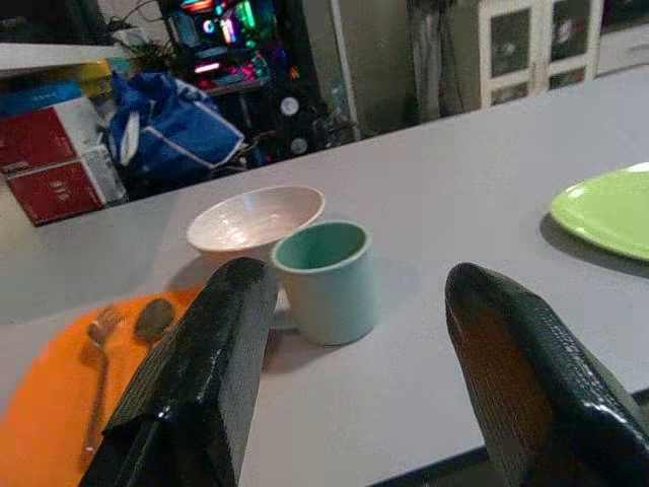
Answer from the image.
Depth estimate for point (361, 394), please. Roughly is fine.
Answer: 30 centimeters
Could you estimate how far the spoon is from the camera? Roughly is fine.
Answer: 41 centimeters
